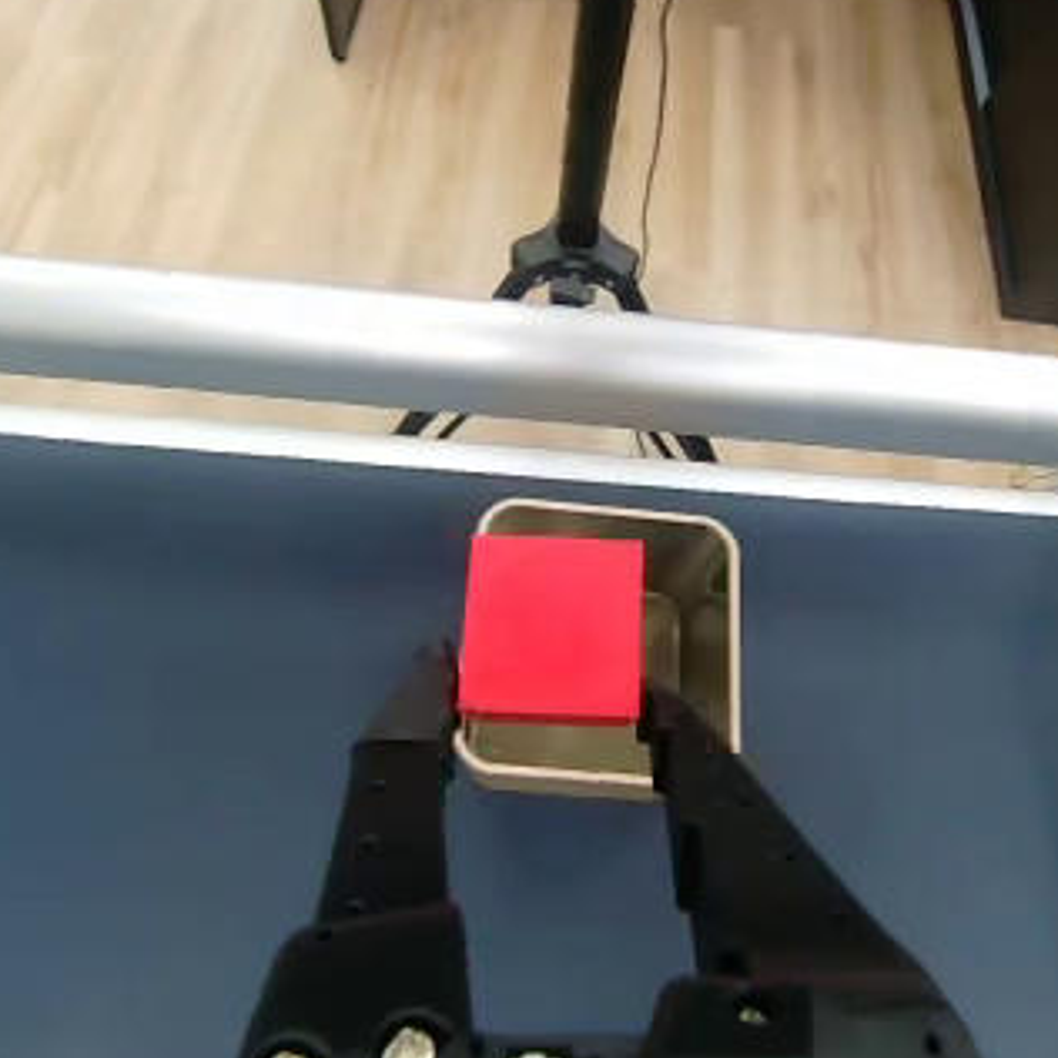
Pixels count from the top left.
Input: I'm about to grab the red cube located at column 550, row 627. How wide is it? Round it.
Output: ~3 centimetres.
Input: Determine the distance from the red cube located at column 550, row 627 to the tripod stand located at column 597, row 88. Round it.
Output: ~37 centimetres.
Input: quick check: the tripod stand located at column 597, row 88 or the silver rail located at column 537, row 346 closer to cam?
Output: The silver rail.
